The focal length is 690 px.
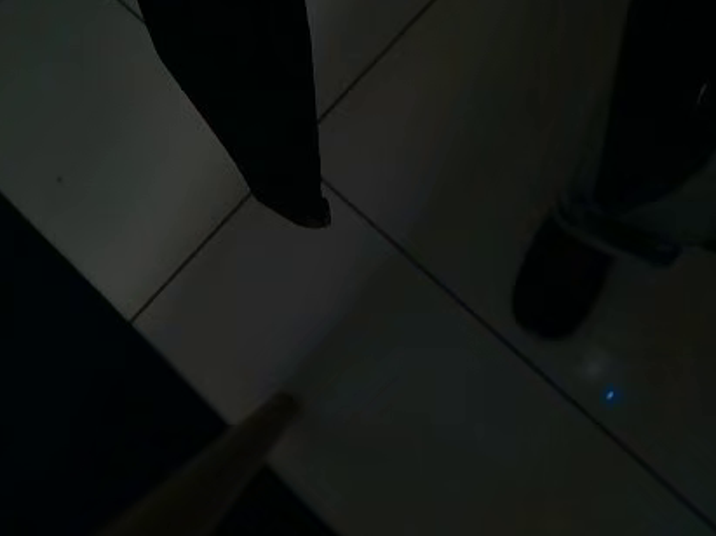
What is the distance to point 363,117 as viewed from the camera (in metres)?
0.697

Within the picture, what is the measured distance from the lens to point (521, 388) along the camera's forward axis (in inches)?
24.34

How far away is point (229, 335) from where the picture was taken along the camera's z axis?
0.678 m

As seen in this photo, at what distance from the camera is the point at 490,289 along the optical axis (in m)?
0.642

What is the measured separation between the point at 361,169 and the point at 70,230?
1.005 ft

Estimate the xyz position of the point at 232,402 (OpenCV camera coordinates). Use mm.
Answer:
(-119, 128, 663)

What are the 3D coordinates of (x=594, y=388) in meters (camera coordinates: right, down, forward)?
(0.212, 0.108, 0.606)

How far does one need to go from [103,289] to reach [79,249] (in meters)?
0.052

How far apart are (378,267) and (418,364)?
10.1cm

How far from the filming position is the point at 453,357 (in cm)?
63.5

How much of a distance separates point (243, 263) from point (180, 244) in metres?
0.069

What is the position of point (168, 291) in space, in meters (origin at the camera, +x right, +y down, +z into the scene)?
(-0.187, 0.024, 0.698)

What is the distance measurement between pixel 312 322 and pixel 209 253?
127 millimetres

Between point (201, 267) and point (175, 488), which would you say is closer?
point (175, 488)

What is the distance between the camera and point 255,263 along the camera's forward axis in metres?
0.689

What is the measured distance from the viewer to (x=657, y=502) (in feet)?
1.892

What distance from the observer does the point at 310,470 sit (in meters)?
0.638

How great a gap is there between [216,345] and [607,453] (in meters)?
0.375

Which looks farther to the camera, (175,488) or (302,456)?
(302,456)

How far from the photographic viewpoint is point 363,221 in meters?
0.677
